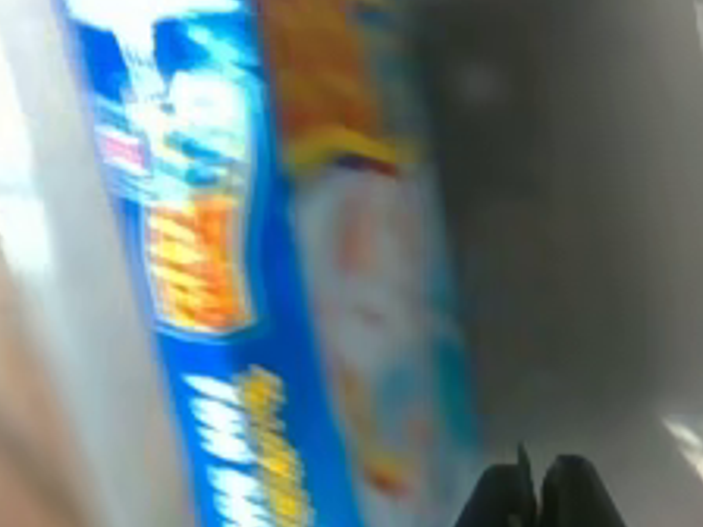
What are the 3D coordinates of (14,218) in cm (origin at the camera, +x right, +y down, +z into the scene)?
(-7.6, -1.1, 25.2)

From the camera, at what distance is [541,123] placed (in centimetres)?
23.3

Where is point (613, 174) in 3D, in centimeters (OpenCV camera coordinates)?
(6.2, -2.1, 23.5)

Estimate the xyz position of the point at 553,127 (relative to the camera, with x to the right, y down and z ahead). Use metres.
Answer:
(0.048, -0.032, 0.233)

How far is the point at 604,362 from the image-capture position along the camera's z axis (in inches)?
9.82

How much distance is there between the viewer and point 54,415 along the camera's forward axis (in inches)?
10.50

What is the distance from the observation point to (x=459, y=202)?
0.790 ft

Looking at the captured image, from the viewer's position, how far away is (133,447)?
0.267 meters

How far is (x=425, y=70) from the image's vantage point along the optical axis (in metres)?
0.232

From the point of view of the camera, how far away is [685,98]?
228 millimetres

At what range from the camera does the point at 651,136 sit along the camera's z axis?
0.232m

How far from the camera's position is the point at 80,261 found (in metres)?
0.254
